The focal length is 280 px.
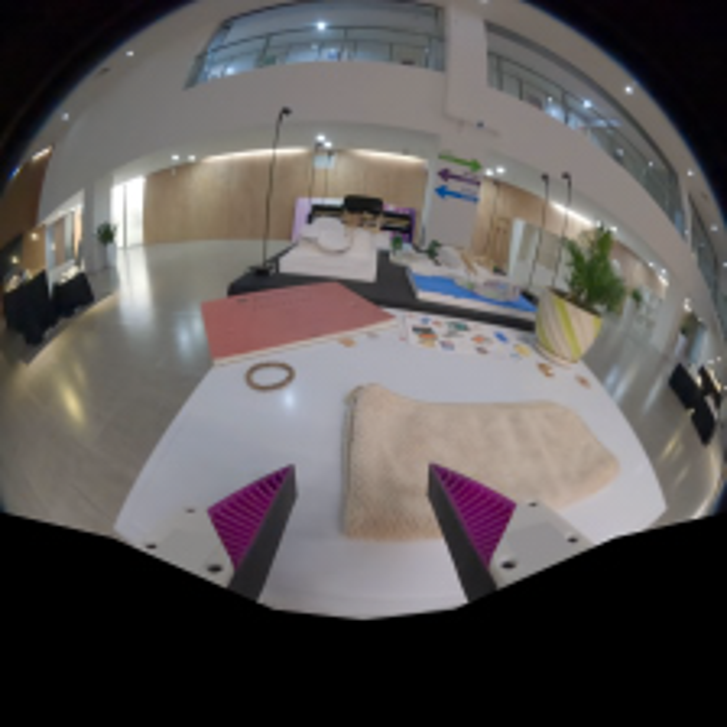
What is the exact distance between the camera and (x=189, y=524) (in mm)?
74

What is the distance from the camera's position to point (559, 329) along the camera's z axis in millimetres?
507

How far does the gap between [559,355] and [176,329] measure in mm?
2628

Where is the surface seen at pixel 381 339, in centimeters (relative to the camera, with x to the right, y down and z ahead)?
(3.3, -4.4, 53.8)

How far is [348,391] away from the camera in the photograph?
15.61 inches

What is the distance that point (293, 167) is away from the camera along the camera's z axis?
4.496 metres

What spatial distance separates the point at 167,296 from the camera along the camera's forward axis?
2.675 metres

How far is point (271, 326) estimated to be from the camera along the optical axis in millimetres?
514

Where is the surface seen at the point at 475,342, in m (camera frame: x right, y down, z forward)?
(0.240, -0.043, 0.580)

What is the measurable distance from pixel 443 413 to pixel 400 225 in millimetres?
3696

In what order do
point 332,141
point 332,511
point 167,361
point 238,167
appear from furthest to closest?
1. point 238,167
2. point 332,141
3. point 167,361
4. point 332,511

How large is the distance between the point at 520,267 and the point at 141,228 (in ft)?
30.003

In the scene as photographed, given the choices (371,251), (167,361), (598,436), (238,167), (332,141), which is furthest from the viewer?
(238,167)

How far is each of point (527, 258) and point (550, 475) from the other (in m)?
6.181

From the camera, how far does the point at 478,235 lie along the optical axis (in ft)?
16.310

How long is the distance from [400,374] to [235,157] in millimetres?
6346

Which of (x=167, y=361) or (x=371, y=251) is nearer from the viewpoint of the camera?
(x=371, y=251)

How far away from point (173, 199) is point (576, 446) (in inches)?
295.56

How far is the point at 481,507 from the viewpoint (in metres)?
0.096

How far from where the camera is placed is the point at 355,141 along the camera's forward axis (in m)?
3.537

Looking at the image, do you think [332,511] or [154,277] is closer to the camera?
[332,511]

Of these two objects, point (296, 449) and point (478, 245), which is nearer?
point (296, 449)

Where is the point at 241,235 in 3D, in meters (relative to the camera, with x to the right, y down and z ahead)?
(-2.608, -2.716, 5.230)
